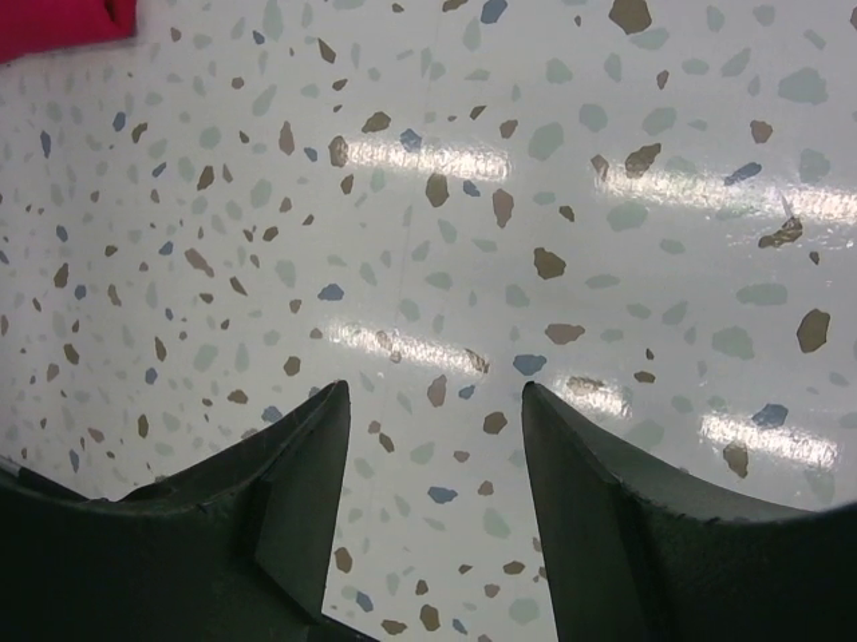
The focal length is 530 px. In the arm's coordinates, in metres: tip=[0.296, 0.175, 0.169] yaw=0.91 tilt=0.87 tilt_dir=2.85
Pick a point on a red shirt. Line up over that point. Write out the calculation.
Red shirt: at (60, 24)
Where the gripper would land: (547, 340)
Gap right in the image ≈ -0.353 m
Gap up in the image ≈ 0.222 m
Image right, in the arm's axes = (cos(yaw), sin(yaw)) = (cos(0.91), sin(0.91)) = (0.614, 0.790)
Image up, in the arm's axes = (-sin(yaw), cos(yaw)) = (-0.790, 0.614)
Move = gap right × image right + gap up × image up = -0.353 × (0.614, 0.790) + 0.222 × (-0.790, 0.614) = (-0.392, -0.143) m
Goal = tip + move = (0.296, 0.175) + (-0.392, -0.143) = (-0.096, 0.032) m
Length of the move = √((-0.392)² + (-0.143)²) = 0.417 m
Lined up before the move (within 0.02 m)? 0.417 ≥ 0.02, so no
